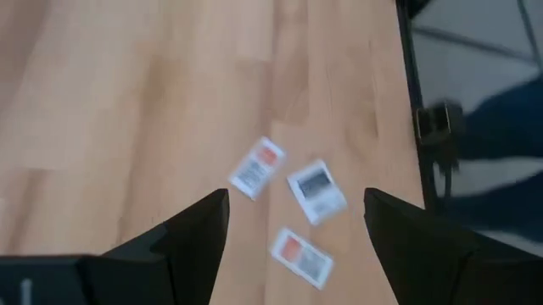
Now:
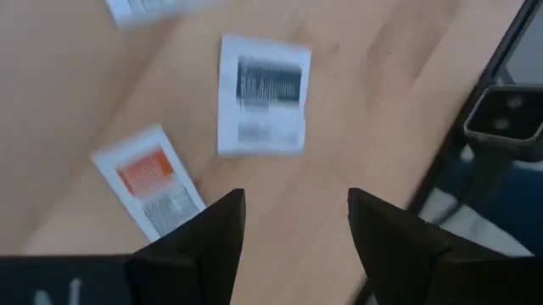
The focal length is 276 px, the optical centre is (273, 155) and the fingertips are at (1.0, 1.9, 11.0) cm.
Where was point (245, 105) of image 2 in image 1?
[310, 198]
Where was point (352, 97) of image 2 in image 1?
[352, 164]
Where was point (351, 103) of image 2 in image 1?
[354, 167]
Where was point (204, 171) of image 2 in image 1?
[311, 236]
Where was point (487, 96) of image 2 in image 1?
[419, 116]
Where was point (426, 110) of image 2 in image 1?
[394, 144]
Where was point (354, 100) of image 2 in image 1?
[354, 165]
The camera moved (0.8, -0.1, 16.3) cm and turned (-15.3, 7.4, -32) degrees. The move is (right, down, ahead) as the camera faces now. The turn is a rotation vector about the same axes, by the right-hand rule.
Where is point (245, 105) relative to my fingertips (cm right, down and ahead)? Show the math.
Same point in image 1: (310, 198)
Lens distortion: small
Corrected for the turn = (310, 198) rotated by (15.3, -7.4, 32) degrees = (268, 131)
Disparity in y = 131 - 105 = 26 px
Pixels from centre = 131 - 155 = -24 px
Depth = (focal length * move down - pixels from centre * move ahead) / disparity = (276 * (-0.1) - (-24) * 16.3) / 26 = (-27.6 - (-391.2)) / 26 = 363.6 / 26 = 14.0 cm
Right of the camera = (x - centre x) * depth / focal length = (245 - 273) * 14.0 / 276 = -1.4 cm
Down from the camera = (y - centre y) * depth / focal length = (105 - 155) * 14.0 / 276 = -2.5 cm
From the fingertips = (right, down, depth) - fingertips = (-1.4, -2.5, 14.0) - (1.0, 1.9, 11.0) = (-2.4, -4.4, 3.0) cm
Would closing now pinch that exact spot? no
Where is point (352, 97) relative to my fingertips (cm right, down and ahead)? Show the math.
Same point in image 1: (352, 164)
Lens distortion: small
Corrected for the turn = (352, 164) rotated by (15.3, -7.4, 32) degrees = (320, 124)
Disparity in x = 320 - 352 = -32 px
Pixels from centre = 320 - 273 = 47 px
Depth = (focal length * move right - pixels from centre * move ahead) / disparity = (276 * 0.8 - 47 * 16.3) / (-32) = (220.8 - 766.1) / (-32) = -545.3 / (-32) = 17.0 cm
Right of the camera = (x - centre x) * depth / focal length = (352 - 273) * 17.0 / 276 = 4.9 cm
Down from the camera = (y - centre y) * depth / focal length = (97 - 155) * 17.0 / 276 = -3.6 cm
From the fingertips = (right, down, depth) - fingertips = (4.9, -3.6, 17.0) - (1.0, 1.9, 11.0) = (3.9, -5.5, 6.0) cm
Would closing now pinch that exact spot? no
